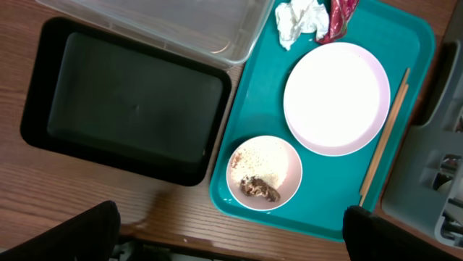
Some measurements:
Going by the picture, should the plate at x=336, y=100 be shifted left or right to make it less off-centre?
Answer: left
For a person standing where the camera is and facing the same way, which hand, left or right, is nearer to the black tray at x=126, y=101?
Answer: left
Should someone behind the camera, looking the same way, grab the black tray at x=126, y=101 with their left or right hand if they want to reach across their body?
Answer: right
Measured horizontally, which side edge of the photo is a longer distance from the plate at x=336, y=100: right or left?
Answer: left
